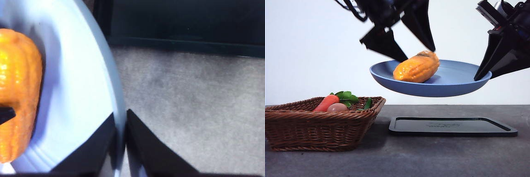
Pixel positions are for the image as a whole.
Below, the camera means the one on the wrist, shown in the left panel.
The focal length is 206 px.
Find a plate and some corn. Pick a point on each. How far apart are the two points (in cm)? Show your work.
Plate: pixel (86, 71), depth ≈ 13.2 cm
Corn: pixel (8, 94), depth ≈ 14.2 cm
Difference in the image plane ≈ 5.7 cm
Depth difference = 14.2 - 13.2 = 1.0 cm
Distance = √(difference in the image plane² + depth difference²) = √(5.7² + 1.0²) = 5.8 cm
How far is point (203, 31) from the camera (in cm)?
20.2
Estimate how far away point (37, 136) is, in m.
0.17
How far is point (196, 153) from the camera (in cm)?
20.4
